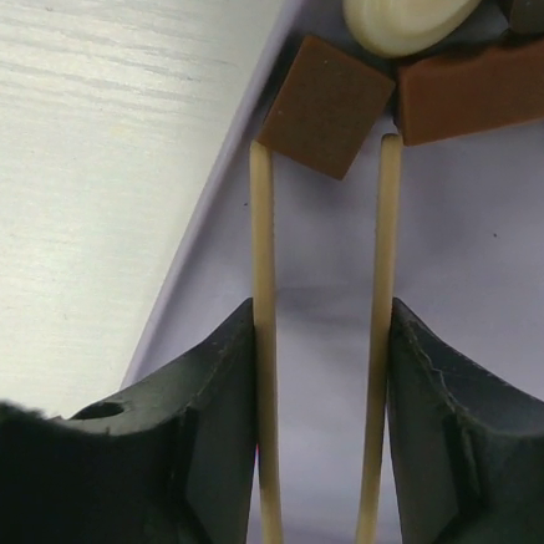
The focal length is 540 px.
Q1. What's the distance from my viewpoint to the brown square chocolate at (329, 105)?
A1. 11.3cm.

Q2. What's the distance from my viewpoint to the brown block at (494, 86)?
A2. 10.8cm.

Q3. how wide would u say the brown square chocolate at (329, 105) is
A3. 2.1cm.

